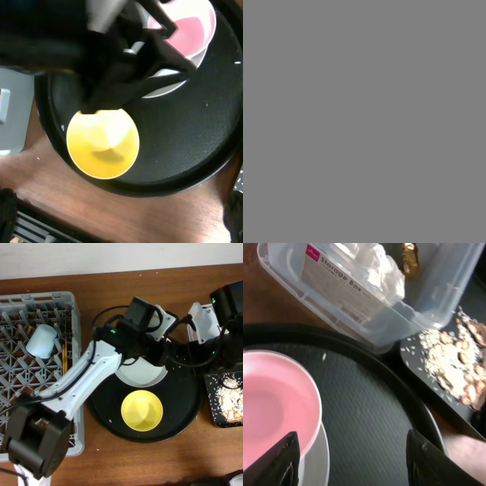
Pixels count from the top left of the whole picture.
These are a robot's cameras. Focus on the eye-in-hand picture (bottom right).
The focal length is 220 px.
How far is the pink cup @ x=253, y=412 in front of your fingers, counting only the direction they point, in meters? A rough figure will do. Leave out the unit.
0.10
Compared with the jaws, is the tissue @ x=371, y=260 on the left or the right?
right
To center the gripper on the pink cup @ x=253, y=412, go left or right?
left
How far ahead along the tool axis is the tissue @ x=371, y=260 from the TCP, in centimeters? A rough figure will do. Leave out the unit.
21
